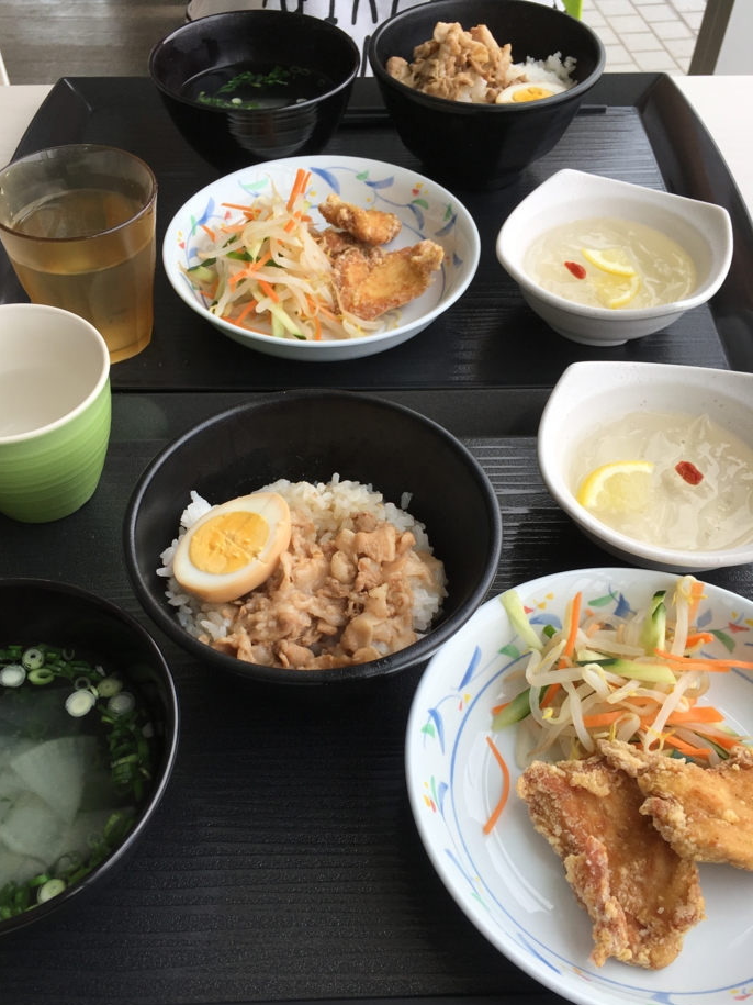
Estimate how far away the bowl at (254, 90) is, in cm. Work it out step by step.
Edge pixels: (149, 69), (358, 69)
Real span ~ 13.2 cm
Span in the image = 358 - 149 = 209 px
Focal length ~ 940 px
Distance from the camera = focal length * real span / span in the image = 940 * 13.2 / 209 = 59.4 cm
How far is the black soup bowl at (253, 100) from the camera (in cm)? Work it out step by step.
Edge pixels: (149, 69), (358, 69)
Real span ~ 13.3 cm
Span in the image = 358 - 149 = 209 px
Distance from the camera = focal length * real span / span in the image = 940 * 13.3 / 209 = 59.8 cm
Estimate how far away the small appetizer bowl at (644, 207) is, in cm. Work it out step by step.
Edge pixels: (496, 251), (733, 251)
Real span ~ 12.7 cm
Span in the image = 733 - 496 = 237 px
Distance from the camera = focal length * real span / span in the image = 940 * 12.7 / 237 = 50.4 cm
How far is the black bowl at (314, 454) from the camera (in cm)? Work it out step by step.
Edge pixels: (124, 537), (501, 537)
Real span ~ 15.0 cm
Span in the image = 501 - 124 = 377 px
Distance from the camera = focal length * real span / span in the image = 940 * 15.0 / 377 = 37.4 cm
